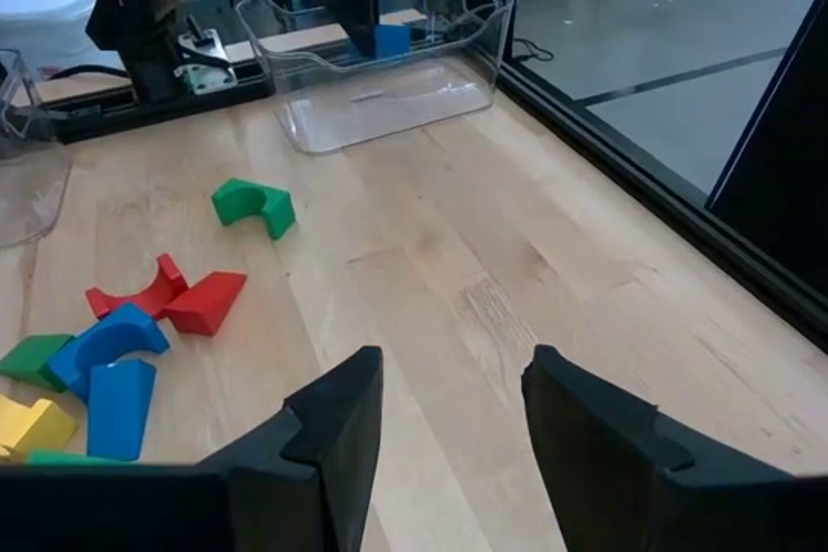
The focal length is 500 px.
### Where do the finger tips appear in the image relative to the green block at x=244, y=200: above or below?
below

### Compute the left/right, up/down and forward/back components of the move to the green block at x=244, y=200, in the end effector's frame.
left: 154 millimeters, down: 31 millimeters and forward: 322 millimeters

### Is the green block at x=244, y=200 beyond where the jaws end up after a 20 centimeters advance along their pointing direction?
yes

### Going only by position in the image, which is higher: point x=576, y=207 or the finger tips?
point x=576, y=207

